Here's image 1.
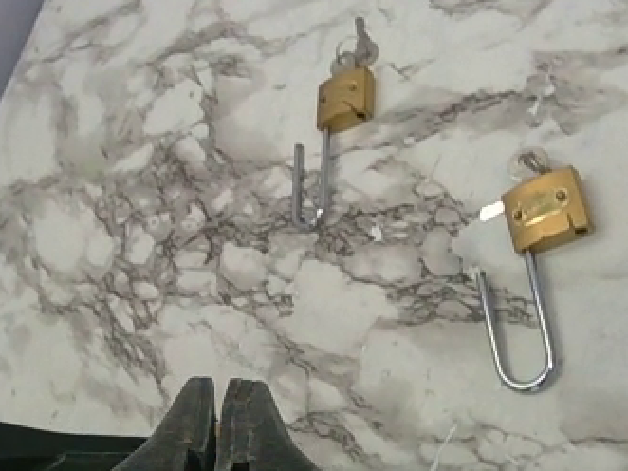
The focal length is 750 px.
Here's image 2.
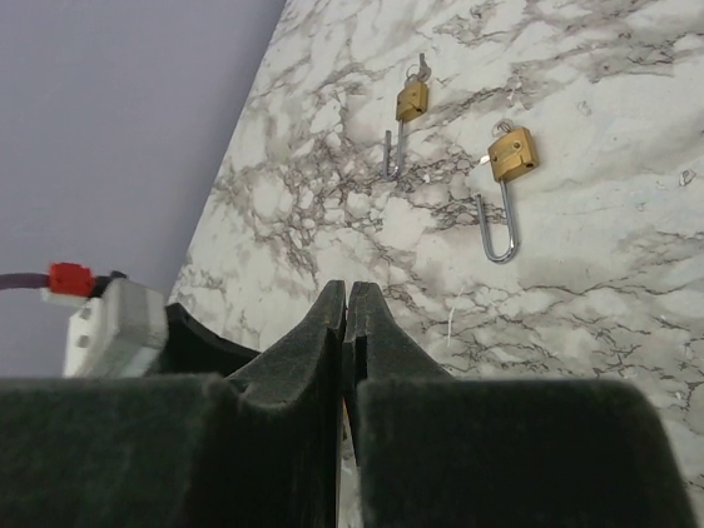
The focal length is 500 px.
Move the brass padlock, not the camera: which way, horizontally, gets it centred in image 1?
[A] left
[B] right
[A]

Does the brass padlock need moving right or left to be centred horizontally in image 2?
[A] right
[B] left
[B]

